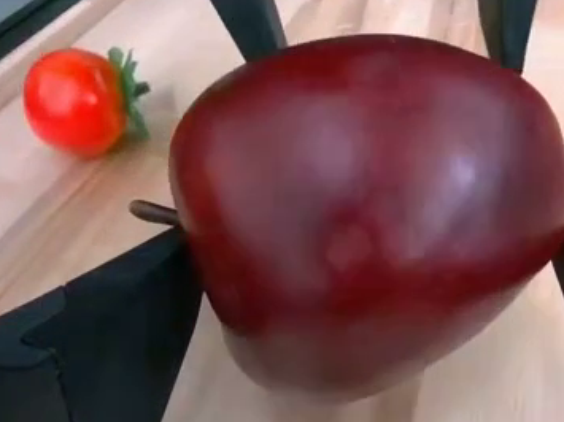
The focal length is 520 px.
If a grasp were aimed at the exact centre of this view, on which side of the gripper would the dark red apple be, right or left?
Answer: right
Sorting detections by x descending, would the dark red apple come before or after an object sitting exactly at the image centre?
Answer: before
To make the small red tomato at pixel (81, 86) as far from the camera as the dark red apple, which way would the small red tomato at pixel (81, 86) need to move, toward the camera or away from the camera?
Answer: toward the camera
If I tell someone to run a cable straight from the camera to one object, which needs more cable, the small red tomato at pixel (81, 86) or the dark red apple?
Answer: the small red tomato
